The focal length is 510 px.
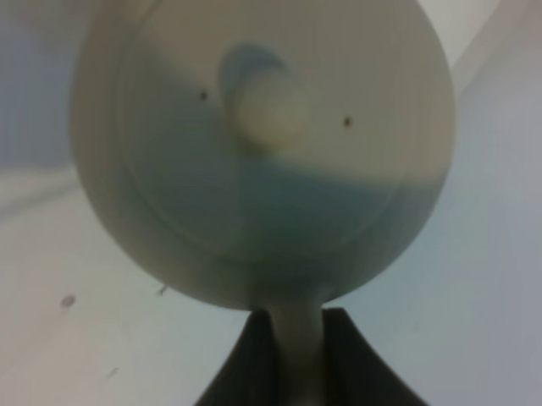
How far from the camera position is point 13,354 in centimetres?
25.1

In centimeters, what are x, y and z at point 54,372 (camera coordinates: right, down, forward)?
(-11.9, 9.2, 28.6)

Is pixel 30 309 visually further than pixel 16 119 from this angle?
Yes

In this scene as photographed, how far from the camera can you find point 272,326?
10.6 cm

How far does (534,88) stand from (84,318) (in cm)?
36.5

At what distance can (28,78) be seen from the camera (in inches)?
6.31

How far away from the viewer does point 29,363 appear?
0.264m

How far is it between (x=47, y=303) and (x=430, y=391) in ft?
1.191

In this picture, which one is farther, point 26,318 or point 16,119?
point 26,318

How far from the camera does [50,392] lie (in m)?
0.297

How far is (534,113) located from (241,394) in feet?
1.320

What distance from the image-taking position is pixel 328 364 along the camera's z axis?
0.100m

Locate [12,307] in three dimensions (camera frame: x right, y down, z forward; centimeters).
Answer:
(-11.3, 4.4, 22.6)

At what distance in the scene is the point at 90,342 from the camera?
0.288 meters

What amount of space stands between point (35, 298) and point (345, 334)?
6.98 inches

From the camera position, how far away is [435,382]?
0.468 meters
